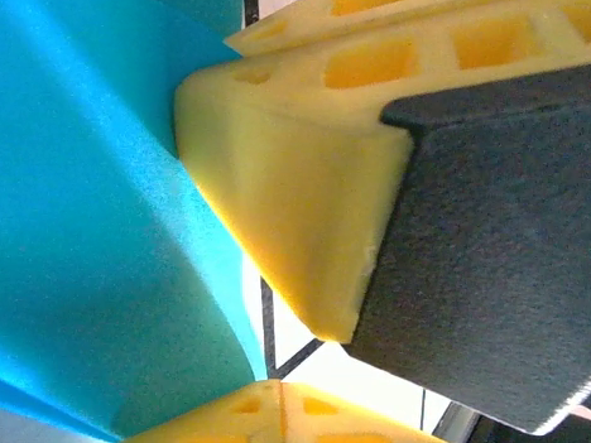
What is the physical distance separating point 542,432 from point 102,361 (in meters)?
0.063

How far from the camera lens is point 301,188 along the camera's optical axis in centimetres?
5.5

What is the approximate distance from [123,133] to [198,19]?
0.075ft

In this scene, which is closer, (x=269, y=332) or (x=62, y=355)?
(x=62, y=355)

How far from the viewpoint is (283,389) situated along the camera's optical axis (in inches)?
3.37

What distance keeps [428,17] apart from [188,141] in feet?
0.116

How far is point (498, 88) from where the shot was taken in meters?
0.045

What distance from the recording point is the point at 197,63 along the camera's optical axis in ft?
0.233

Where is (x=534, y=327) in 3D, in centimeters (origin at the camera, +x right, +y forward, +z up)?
(2.7, 5.7, -1.2)

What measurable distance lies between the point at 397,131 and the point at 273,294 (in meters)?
0.065

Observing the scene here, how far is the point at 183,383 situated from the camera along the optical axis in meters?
0.085

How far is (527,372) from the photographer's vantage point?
0.062m

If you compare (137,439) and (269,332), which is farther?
(269,332)

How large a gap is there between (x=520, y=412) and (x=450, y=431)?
0.210m

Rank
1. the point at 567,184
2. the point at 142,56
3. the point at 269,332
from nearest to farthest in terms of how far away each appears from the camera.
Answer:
the point at 567,184 → the point at 142,56 → the point at 269,332

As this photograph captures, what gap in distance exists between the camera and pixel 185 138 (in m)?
0.072

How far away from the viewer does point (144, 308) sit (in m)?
0.074

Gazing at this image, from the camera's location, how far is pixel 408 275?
5.5 cm

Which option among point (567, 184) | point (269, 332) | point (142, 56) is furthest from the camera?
point (269, 332)

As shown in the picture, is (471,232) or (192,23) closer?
(471,232)

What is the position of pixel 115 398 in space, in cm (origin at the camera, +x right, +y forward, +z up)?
(-2.7, 7.3, -2.6)

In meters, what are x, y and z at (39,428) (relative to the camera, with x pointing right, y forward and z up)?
(-0.034, 0.064, -0.027)

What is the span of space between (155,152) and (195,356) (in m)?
0.037
